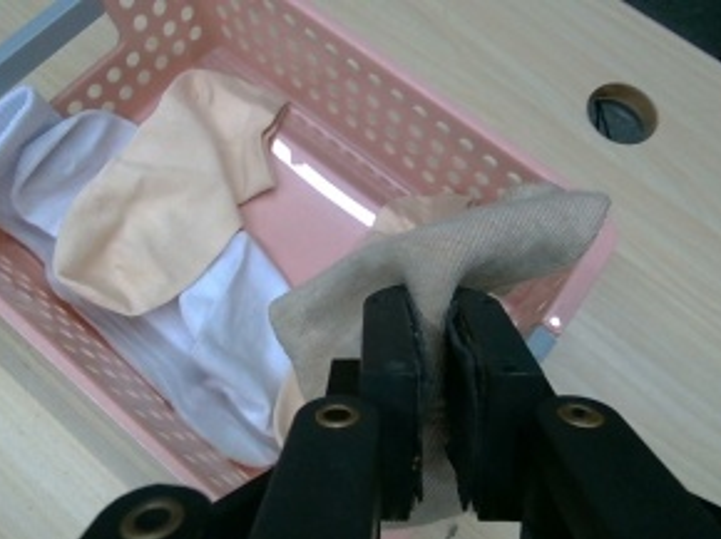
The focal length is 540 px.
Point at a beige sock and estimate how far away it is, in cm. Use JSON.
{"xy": [150, 222], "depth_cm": 30.5}
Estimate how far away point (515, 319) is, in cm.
29.0
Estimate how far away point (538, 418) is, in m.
0.071
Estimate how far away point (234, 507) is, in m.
0.068
